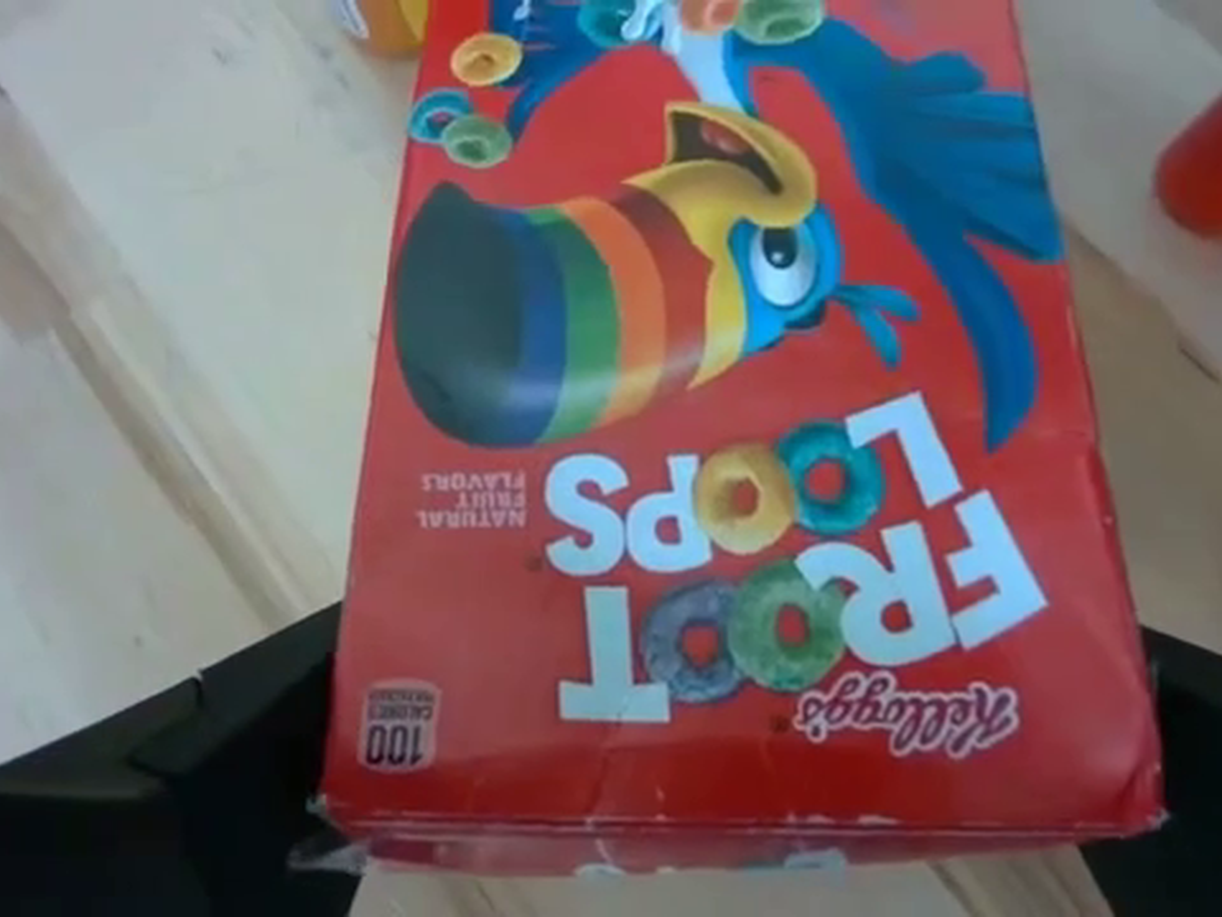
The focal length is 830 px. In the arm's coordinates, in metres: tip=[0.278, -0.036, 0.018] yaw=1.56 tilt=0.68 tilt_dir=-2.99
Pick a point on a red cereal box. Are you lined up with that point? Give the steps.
Red cereal box: pixel (742, 645)
Where the gripper would land if it went straight down: (714, 610)
Offset right in the image ≈ 0.004 m
Offset up in the image ≈ -0.009 m
Image right, in the arm's axes = (cos(yaw), sin(yaw)) = (cos(1.56), sin(1.56)) = (0.011, 1.000)
Image up, in the arm's axes = (-sin(yaw), cos(yaw)) = (-1.000, 0.011)
Move = offset right × image right + offset up × image up = 0.004 × (0.011, 1.000) + (-0.009) × (-1.000, 0.011) = (0.009, 0.004) m
Target = tip + move = (0.278, -0.036) + (0.009, 0.004) = (0.287, -0.032) m
Distance to move = √(0.009² + 0.004²) = 0.010 m
Lined up (within 0.02 m)? 0.010 < 0.02, so yes
